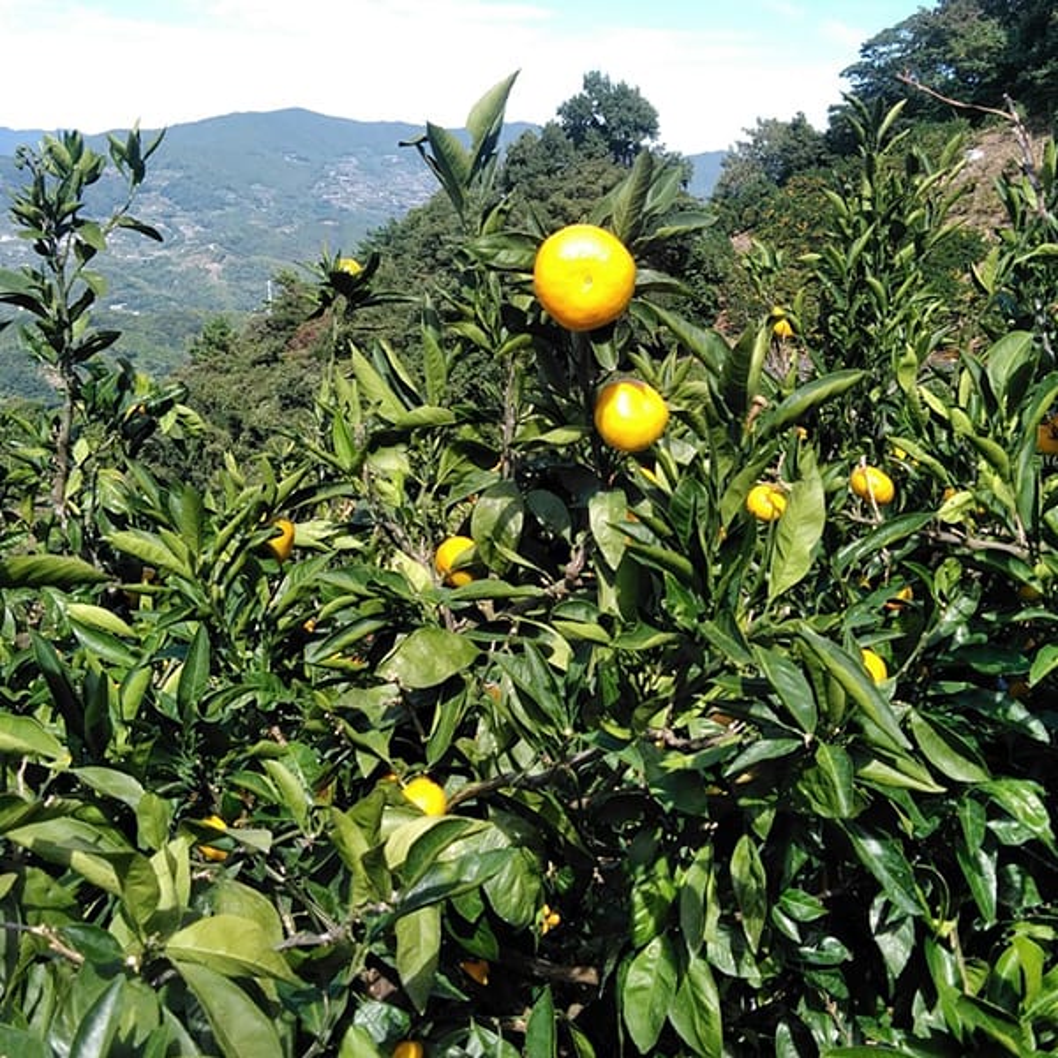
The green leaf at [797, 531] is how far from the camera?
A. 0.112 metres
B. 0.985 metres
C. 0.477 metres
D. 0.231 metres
B
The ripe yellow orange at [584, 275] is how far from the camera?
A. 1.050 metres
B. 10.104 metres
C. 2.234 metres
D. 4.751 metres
A
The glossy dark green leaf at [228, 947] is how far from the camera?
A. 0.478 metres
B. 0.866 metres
B
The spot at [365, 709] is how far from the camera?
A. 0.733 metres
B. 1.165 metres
B
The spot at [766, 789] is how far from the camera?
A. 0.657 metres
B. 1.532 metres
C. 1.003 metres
C
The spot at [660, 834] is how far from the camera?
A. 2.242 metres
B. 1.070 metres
B
